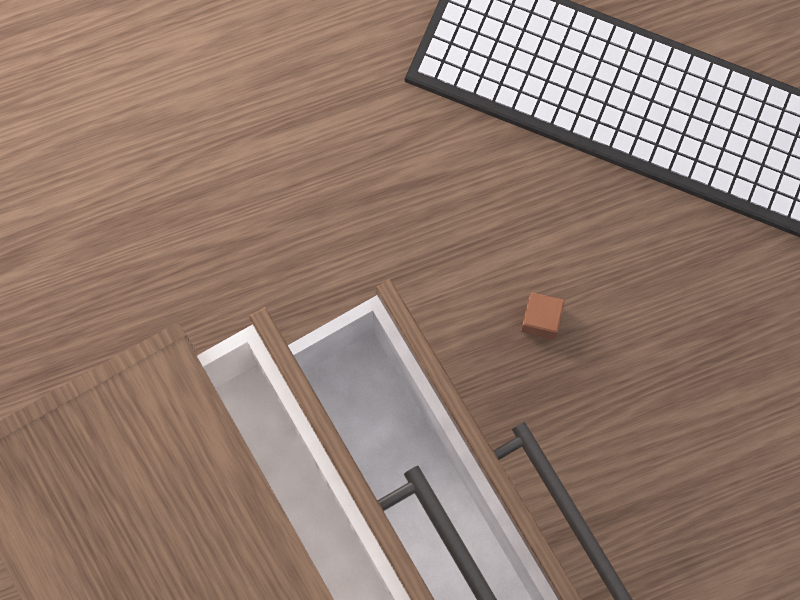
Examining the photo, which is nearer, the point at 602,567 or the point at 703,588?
the point at 602,567

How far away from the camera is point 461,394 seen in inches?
54.88

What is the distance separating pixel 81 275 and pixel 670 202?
21.11 inches

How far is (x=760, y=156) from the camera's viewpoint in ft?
4.684

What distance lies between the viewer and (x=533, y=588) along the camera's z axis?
1.085m

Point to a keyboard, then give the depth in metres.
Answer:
(622, 99), 1.440 metres

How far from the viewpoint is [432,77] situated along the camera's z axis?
1.448 m

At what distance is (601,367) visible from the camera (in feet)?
4.592

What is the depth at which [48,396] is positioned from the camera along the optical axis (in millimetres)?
952

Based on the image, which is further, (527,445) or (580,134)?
(580,134)

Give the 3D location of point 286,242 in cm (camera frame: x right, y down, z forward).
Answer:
(-10.2, -5.2, 142.6)

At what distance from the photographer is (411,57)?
1467mm

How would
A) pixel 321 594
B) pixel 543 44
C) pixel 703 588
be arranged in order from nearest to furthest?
pixel 321 594 → pixel 703 588 → pixel 543 44

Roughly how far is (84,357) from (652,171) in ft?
1.756

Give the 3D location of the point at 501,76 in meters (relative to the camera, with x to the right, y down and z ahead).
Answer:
(0.093, -0.204, 1.445)

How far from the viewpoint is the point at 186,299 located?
4.638ft

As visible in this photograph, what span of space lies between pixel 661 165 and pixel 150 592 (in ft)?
2.276

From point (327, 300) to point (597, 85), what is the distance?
316 mm
